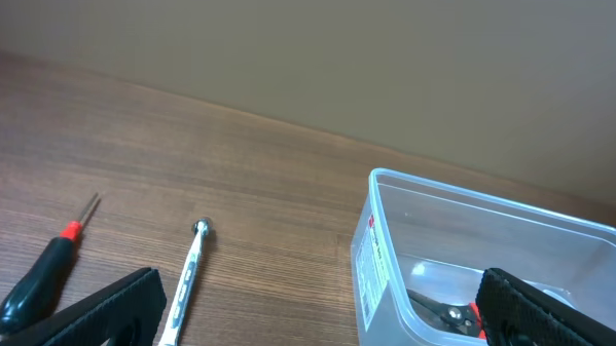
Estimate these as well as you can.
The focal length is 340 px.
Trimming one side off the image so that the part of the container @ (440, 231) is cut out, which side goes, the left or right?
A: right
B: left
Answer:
A: right
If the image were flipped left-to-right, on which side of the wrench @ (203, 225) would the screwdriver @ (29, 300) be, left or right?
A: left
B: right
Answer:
B: right
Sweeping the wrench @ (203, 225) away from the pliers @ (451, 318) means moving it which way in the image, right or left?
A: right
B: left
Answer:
B: left
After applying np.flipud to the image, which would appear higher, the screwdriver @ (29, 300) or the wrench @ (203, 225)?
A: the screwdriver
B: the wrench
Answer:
A: the screwdriver
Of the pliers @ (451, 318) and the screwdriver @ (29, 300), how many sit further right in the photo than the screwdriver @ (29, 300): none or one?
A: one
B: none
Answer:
A: one
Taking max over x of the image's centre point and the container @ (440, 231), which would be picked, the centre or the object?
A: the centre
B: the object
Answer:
B: the object
